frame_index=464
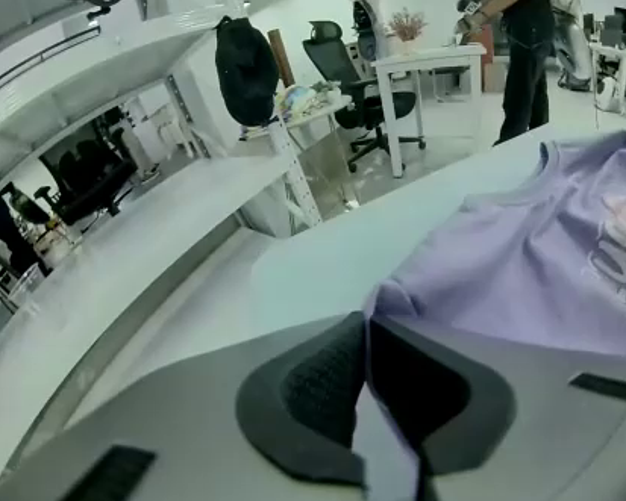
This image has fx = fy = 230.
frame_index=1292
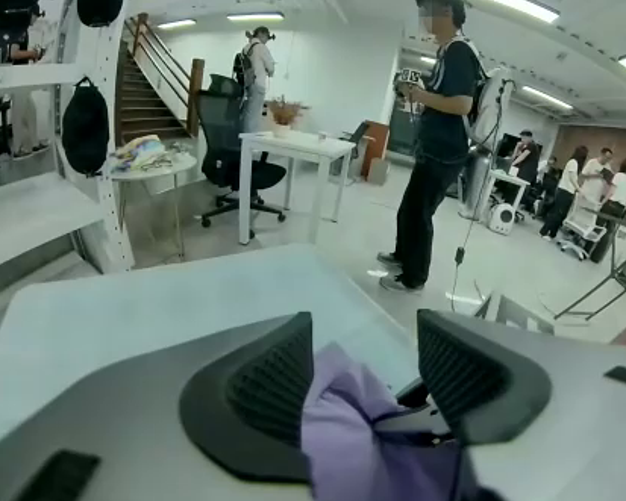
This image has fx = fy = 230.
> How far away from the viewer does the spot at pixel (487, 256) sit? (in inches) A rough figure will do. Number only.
74
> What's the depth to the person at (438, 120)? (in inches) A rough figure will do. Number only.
33
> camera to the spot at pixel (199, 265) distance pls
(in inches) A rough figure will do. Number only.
17
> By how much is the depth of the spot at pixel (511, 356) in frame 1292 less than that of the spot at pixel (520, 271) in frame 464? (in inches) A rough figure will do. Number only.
3
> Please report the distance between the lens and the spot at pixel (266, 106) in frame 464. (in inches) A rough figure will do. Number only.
19
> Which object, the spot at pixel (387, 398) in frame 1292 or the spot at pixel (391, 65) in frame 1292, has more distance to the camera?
spot at pixel (391, 65) in frame 1292
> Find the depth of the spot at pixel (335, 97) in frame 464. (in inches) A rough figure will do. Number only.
30
